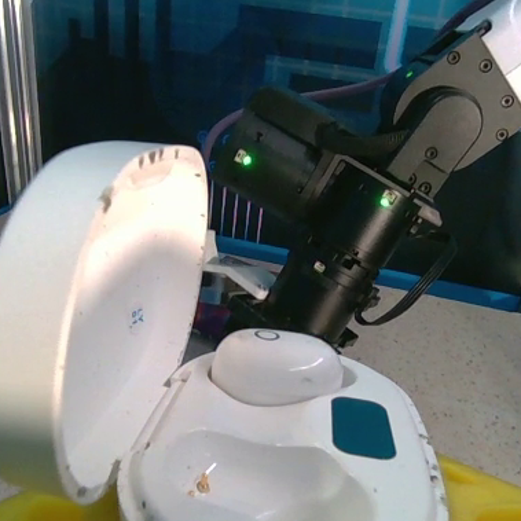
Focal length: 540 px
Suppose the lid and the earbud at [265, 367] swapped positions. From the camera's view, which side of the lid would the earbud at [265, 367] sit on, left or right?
left
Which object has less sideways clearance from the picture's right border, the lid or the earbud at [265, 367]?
the earbud
